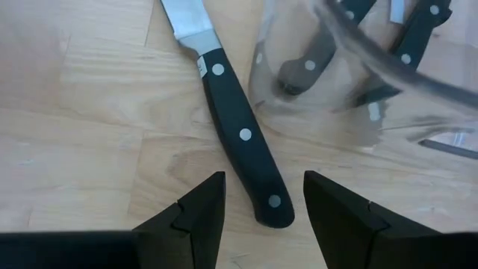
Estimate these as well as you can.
1. What's the spacing between the jaw tips and the black-handled steel knife at x=243, y=134? Reply in plain English.
1.1 in, roughly.
